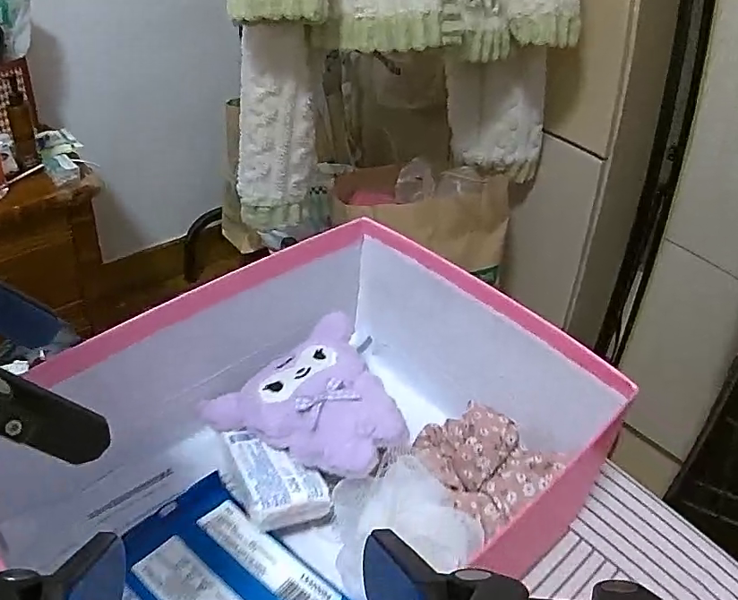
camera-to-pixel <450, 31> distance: 92.1 cm
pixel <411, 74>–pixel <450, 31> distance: 42.3 cm
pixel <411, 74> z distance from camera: 133.7 cm
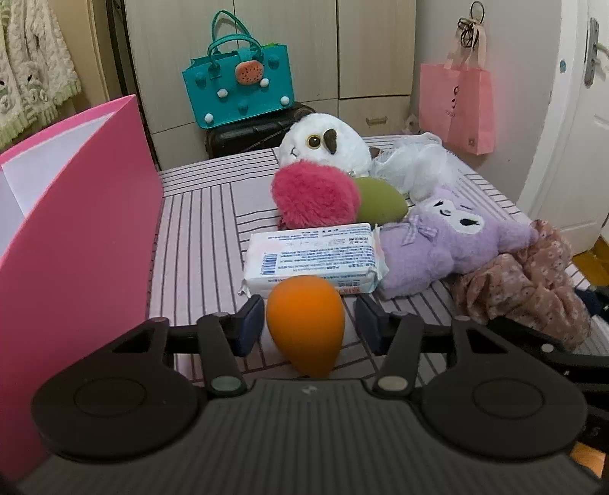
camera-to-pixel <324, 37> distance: 81.9 cm
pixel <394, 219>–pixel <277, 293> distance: 10.9 cm
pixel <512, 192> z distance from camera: 68.5 cm
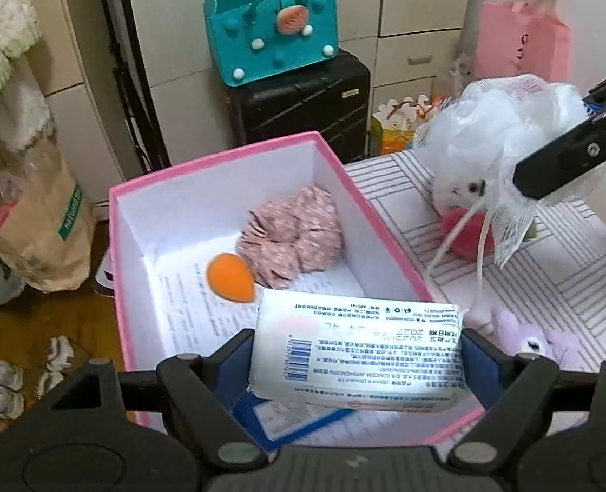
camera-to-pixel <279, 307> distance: 15.3 cm
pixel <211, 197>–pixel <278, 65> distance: 62.7 cm
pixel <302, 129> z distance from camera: 98.4 cm
